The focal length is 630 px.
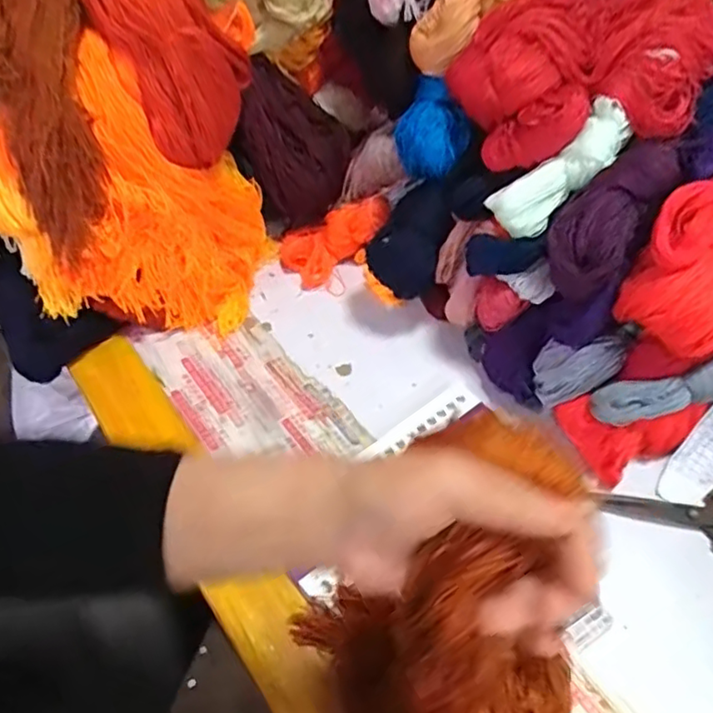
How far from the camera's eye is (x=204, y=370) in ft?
2.094

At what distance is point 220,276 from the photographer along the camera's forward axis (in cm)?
66.5

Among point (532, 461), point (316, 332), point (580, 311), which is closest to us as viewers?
point (532, 461)

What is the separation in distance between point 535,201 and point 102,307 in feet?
1.409

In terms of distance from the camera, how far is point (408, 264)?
0.615 m

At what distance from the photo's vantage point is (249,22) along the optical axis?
2.167 ft

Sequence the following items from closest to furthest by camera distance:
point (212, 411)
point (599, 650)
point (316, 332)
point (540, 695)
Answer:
point (540, 695) → point (599, 650) → point (212, 411) → point (316, 332)

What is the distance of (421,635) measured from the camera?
0.913 ft

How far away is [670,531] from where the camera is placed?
54.6cm

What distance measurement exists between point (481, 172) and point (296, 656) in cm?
44.4

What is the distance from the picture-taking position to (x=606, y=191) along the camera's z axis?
0.503 m

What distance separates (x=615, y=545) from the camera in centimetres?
53.3

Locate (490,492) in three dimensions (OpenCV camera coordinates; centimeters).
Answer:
(5.3, 5.4, 24.9)

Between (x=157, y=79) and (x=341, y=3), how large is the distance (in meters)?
0.271

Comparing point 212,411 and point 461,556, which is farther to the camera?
point 212,411

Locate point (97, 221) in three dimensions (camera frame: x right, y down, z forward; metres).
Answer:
(-0.247, -0.129, 0.595)

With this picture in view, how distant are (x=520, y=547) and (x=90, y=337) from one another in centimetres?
52.9

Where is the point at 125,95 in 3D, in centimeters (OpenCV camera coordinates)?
(-21.0, -23.7, 56.8)

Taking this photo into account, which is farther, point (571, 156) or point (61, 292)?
point (61, 292)

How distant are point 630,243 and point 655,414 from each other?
15.5 centimetres

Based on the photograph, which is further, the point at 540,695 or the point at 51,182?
the point at 51,182

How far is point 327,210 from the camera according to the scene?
0.742 m

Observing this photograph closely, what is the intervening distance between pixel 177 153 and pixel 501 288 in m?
0.329
